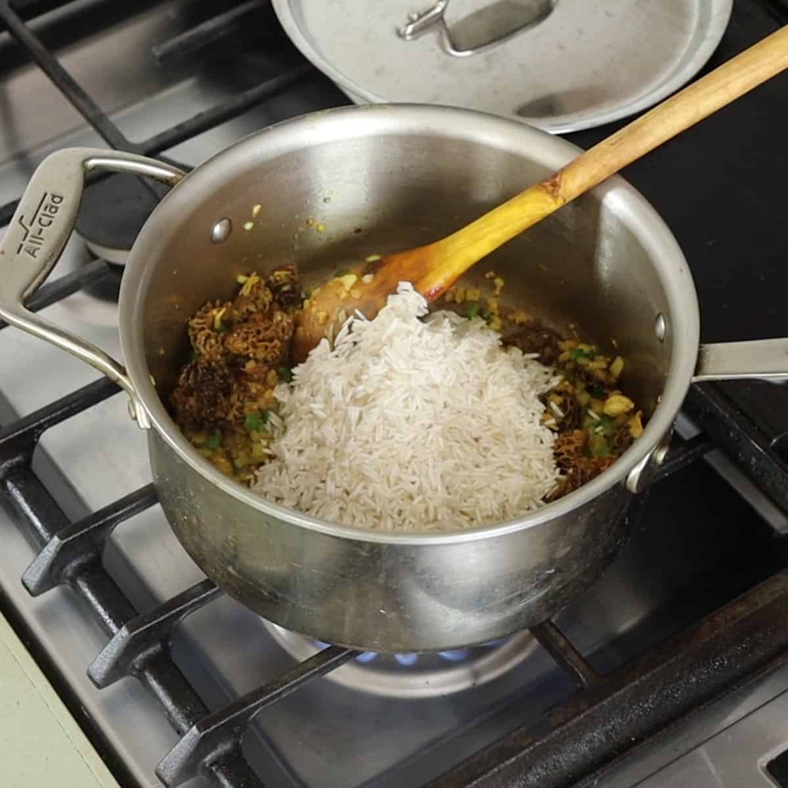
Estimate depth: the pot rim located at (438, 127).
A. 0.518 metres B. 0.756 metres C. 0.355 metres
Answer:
B.
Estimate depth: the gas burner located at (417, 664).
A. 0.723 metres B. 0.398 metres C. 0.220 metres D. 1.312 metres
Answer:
A.
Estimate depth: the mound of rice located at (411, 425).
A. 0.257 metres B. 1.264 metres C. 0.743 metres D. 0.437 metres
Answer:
C.
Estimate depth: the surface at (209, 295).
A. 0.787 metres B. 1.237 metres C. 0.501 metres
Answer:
A.
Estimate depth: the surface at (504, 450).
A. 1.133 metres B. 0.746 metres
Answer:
B.
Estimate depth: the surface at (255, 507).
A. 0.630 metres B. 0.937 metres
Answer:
A.
